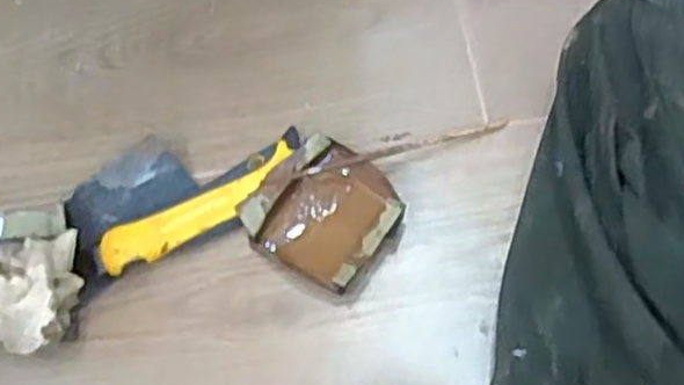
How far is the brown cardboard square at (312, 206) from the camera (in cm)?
55.9
